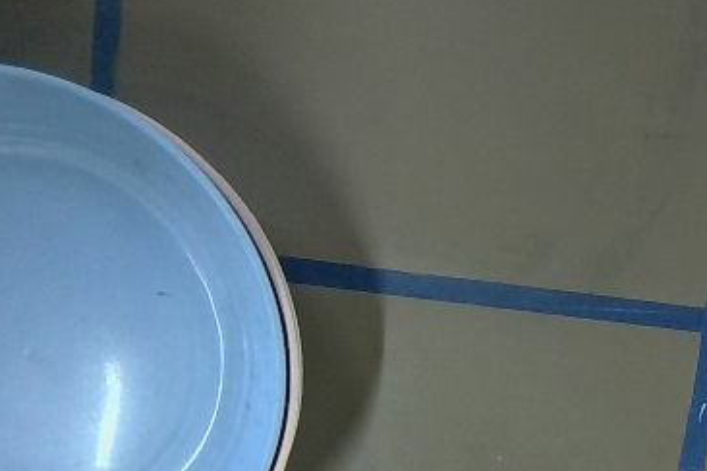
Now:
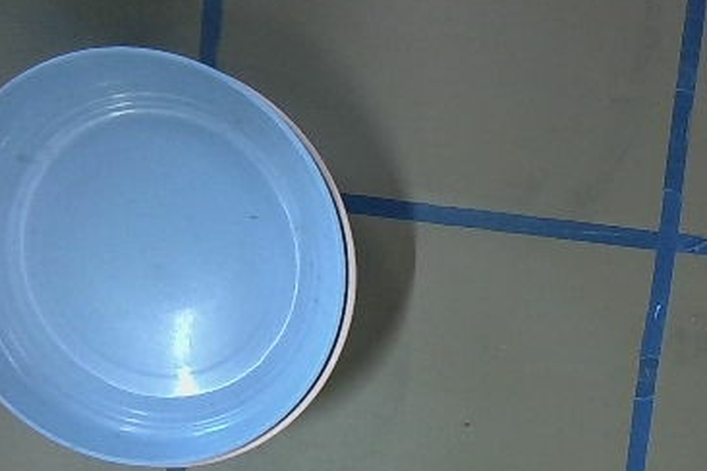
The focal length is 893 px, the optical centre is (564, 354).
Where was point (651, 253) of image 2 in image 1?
[695, 337]
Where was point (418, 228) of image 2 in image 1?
[386, 304]
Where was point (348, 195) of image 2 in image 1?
[292, 260]
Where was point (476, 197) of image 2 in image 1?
[463, 264]
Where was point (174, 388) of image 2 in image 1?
out of view
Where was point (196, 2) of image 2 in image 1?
[83, 1]
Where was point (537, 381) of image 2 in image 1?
out of view
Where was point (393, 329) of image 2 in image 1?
[353, 436]
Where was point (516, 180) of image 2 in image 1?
[517, 241]
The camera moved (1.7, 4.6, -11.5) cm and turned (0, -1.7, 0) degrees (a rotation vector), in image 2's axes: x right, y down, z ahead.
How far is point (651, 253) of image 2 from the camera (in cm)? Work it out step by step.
In image 1: (695, 337)
Lens distortion: small
With the camera's turn undone = (695, 337) rotated by (0, 1.7, 0) degrees = (722, 337)
Shift in y = 337 - 253 = 84 px
Pixels from centre = 337 - 354 = -17 px
Depth = (focal length * move down - pixels from centre * move ahead) / shift = (893 * 4.6 - (-17) * (-11.5)) / 84 = (4107.8 - 195.5) / 84 = 3912.3 / 84 = 46.6 cm
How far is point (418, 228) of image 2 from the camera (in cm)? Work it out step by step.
In image 1: (386, 304)
Lens distortion: small
With the camera's turn undone = (386, 304) rotated by (0, 1.7, 0) degrees = (413, 304)
Shift in y = 304 - 228 = 76 px
Pixels from centre = 304 - 354 = -50 px
Depth = (focal length * move down - pixels from centre * move ahead) / shift = (893 * 4.6 - (-50) * (-11.5)) / 76 = (4107.8 - 575) / 76 = 3532.8 / 76 = 46.5 cm
